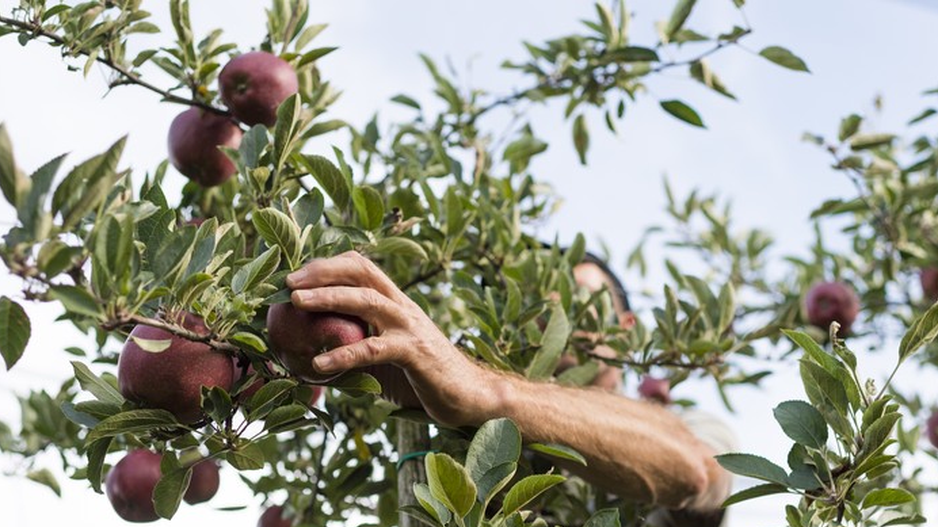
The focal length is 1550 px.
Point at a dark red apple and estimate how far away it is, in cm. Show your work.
Position in the image: (172, 370)
Endpoints: (118, 370), (237, 370)
Apparent size = 237 - 118 = 119 px
True size ≈ 7.7 cm
Distance from the camera = focal length × true size / apparent size = 1550 × 7.7 / 119 = 100.3 cm
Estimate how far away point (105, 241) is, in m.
0.864
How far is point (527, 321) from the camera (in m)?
1.281
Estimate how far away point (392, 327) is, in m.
1.043
